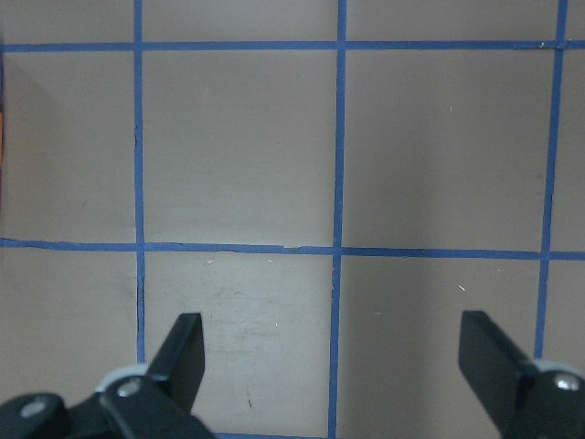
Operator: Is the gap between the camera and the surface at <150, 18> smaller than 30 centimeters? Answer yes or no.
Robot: No
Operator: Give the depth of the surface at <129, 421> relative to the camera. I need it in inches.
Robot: About 3.4 inches
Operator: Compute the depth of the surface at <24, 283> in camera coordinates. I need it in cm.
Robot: About 53.4 centimeters
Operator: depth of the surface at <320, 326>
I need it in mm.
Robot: About 515 millimeters
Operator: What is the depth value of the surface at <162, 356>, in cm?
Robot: About 11.5 centimeters
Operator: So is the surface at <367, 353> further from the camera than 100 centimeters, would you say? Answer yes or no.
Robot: No
